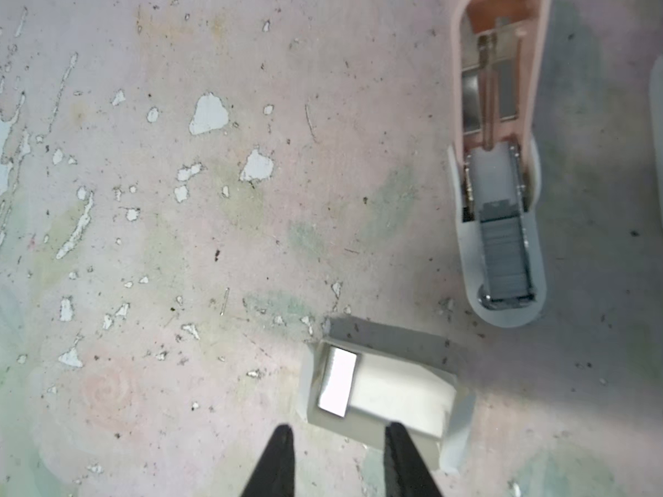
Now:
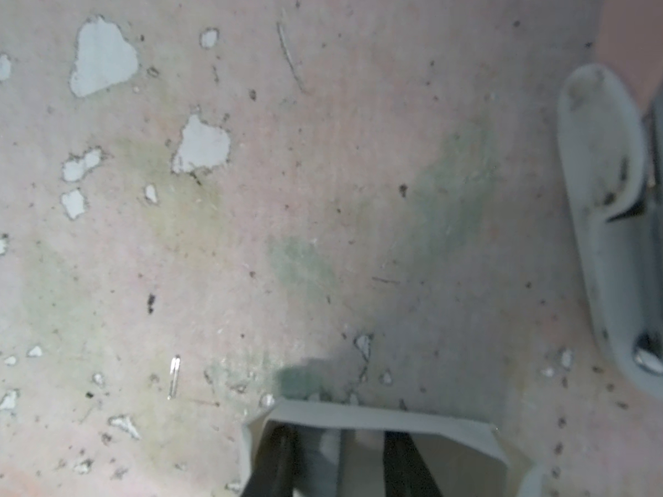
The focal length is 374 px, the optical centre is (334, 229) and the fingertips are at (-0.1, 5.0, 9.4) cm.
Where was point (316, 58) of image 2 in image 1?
[324, 125]
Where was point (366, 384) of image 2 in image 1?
[336, 313]
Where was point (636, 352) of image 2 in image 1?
[479, 296]
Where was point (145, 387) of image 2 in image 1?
[206, 306]
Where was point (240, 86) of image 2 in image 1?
[282, 136]
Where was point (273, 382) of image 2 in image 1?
[282, 308]
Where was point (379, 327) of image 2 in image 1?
[346, 278]
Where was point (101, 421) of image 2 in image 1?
[177, 326]
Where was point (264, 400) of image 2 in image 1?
[276, 319]
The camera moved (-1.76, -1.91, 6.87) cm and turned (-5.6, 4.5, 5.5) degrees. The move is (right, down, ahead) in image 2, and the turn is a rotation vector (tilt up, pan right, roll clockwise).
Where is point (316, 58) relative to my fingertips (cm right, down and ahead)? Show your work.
Match in image 1: (324, 125)
Lens distortion: small
Without the rotation = (324, 125) rotated by (5.6, -4.5, -5.5) degrees = (282, 87)
Disparity in x = 282 − 316 = -34 px
Pixels from centre = 282 − 334 = -52 px
Depth = (focal length × move right − pixels from centre × move ahead) / disparity = (374 × (-1.76) − (-52) × 6.87) / (-34) = (-658.24 − (-357.24)) / (-34) = -301 / (-34) = 8.9 cm
Right of the camera ≈ -0.4 cm
Down from the camera ≈ -3.8 cm
From the fingertips = (right, down, depth) − fingertips = (-0.4, -3.8, 8.9) − (-0.1, 5.0, 9.4) = (-0.3, -8.8, -0.5) cm
Between the fingers? no
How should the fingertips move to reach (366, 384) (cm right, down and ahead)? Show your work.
Match in image 1: (336, 313)
Lens distortion: small
Without the rotation = (336, 313) rotated by (5.6, -4.5, -5.5) degrees = (313, 276)
Disparity in y = 276 − 384 = -108 px
Pixels from centre = 276 − 229 = 47 px
Depth = (focal length × move down − pixels from centre × move ahead) / disparity = (374 × (-1.91) − 47 × 6.87) / (-108) = (-714.34 − 322.89) / (-108) = -1037.23 / (-108) = 9.6 cm
Right of the camera ≈ 0.8 cm
Down from the camera ≈ 3.7 cm
From the fingertips = (right, down, depth) − fingertips = (0.8, 3.7, 9.6) − (-0.1, 5.0, 9.4) = (0.9, -1.3, 0.2) cm
Between the fingers? maybe
